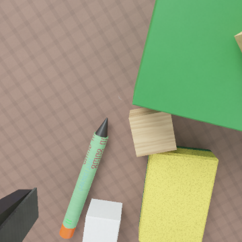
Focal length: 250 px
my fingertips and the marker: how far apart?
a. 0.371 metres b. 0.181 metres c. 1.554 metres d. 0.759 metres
b.
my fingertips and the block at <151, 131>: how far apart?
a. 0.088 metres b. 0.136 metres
b.
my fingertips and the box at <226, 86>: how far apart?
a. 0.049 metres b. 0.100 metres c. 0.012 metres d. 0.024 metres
b.
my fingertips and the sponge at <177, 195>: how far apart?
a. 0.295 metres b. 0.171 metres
b.
